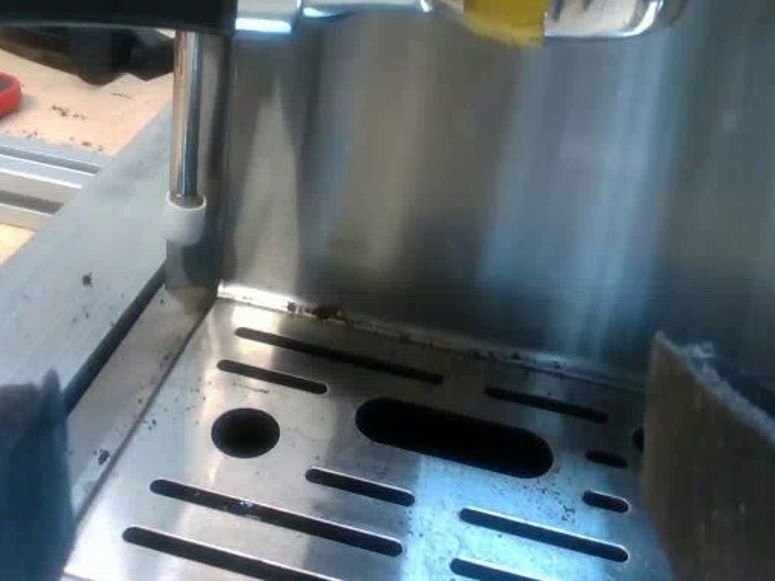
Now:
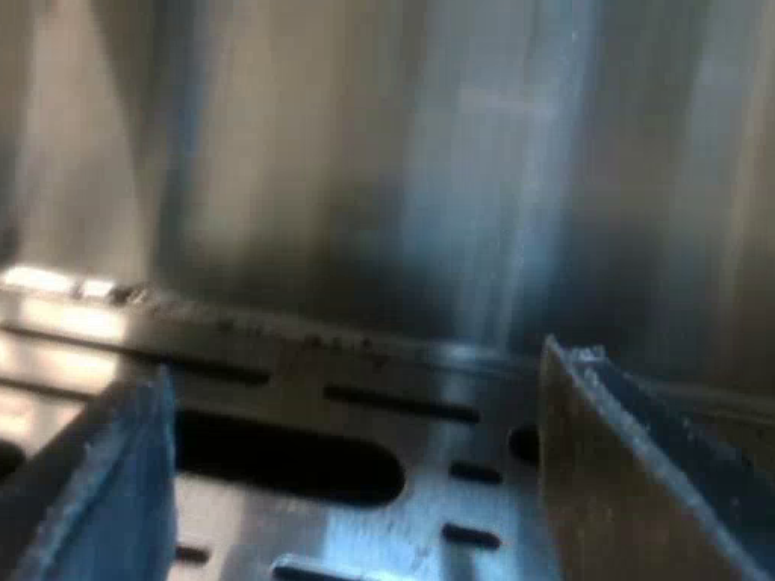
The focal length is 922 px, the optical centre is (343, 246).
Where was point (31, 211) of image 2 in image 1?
[262, 243]
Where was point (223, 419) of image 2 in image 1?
[411, 407]
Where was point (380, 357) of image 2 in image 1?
[526, 368]
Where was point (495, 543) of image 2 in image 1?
[623, 508]
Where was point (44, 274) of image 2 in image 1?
[266, 292]
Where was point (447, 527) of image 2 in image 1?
[586, 494]
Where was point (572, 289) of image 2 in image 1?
[683, 322]
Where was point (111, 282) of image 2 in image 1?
[316, 300]
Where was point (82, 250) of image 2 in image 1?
[297, 275]
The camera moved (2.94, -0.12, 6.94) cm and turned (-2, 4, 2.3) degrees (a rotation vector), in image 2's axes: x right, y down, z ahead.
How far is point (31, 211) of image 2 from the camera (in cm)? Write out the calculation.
Same point in image 1: (262, 243)
Lens distortion: small
Without the rotation = (262, 243) rotated by (2, -4, -2.3) degrees = (196, 215)
Shift in x = 196 - 31 = 165 px
Pixels from centre = 196 - 343 = -147 px
Depth = (focal length * move right - pixels from centre * move ahead) / shift = (922 * 2.94 - (-147) * 6.94) / 165 = (2710.68 - (-1020.18)) / 165 = 3730.86 / 165 = 22.6 cm
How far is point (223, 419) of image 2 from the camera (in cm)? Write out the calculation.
Same point in image 1: (411, 407)
Lens distortion: small
Without the rotation = (411, 407) rotated by (2, -4, -2.3) degrees = (352, 372)
Shift in x = 352 - 223 = 129 px
Pixels from centre = 352 - 343 = 9 px
Depth = (focal length * move right - pixels from centre * move ahead) / shift = (922 * 2.94 - 9 * 6.94) / 129 = (2710.68 - 62.46) / 129 = 2648.22 / 129 = 20.5 cm
